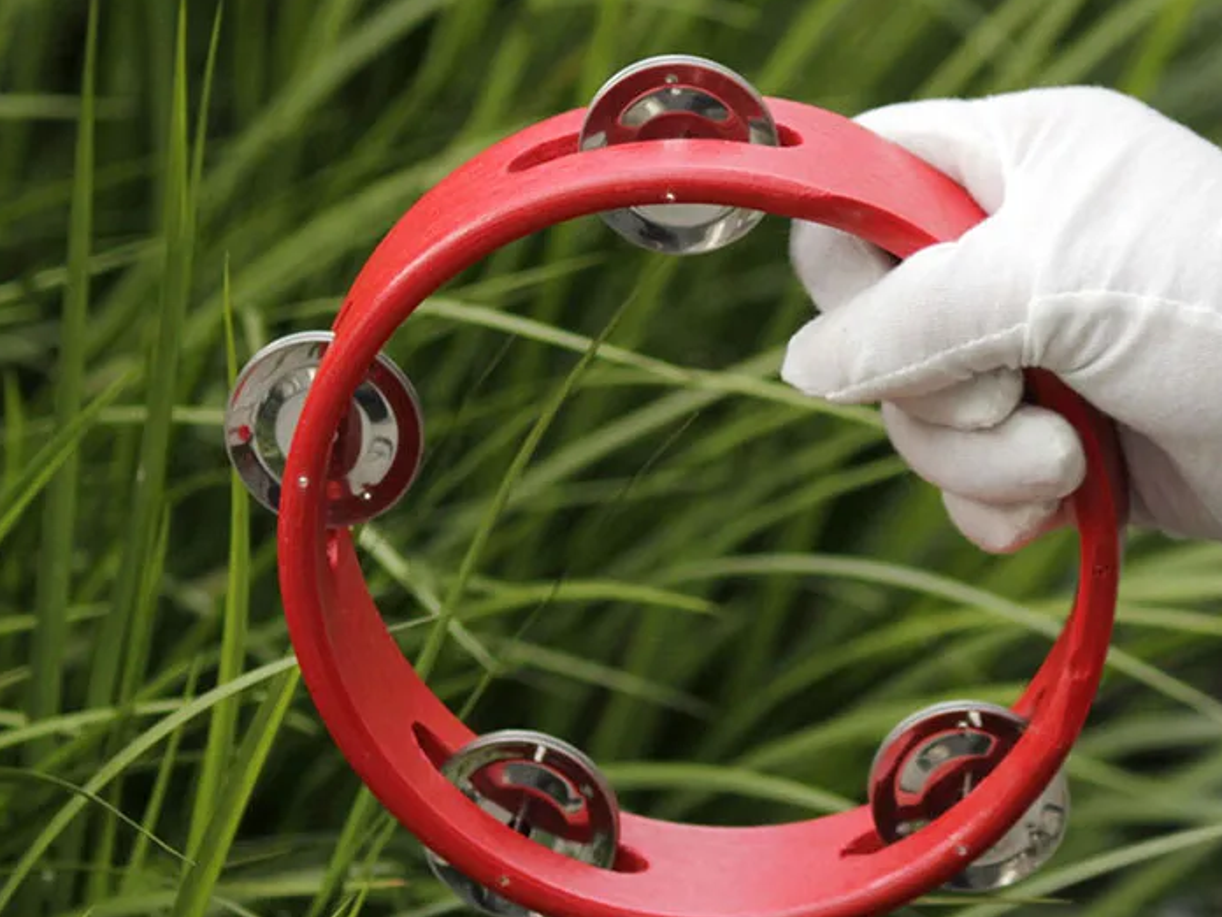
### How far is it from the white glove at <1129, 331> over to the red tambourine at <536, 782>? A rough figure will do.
About 0.14 m

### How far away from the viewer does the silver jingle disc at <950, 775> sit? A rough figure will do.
About 0.64 m

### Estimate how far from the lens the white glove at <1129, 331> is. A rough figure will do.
About 0.60 m

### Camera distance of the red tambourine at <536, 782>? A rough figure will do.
About 0.64 m

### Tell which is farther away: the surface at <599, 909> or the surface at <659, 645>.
The surface at <659, 645>

